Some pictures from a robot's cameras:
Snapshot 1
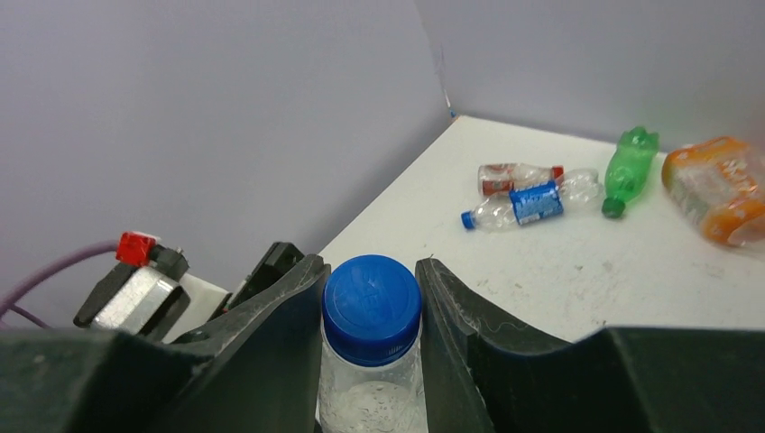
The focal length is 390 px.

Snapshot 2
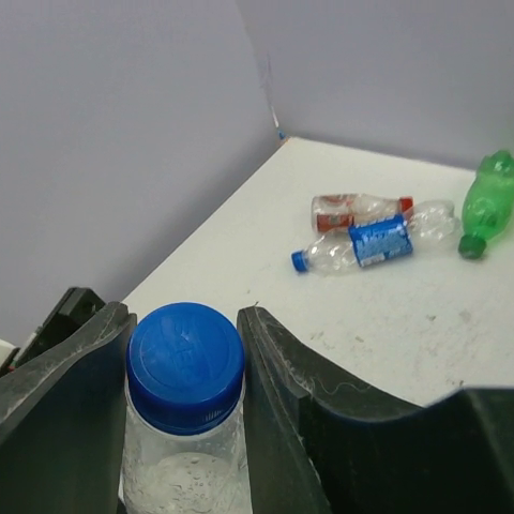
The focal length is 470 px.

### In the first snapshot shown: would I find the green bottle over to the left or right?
Right

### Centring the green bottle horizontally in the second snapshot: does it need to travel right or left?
Left

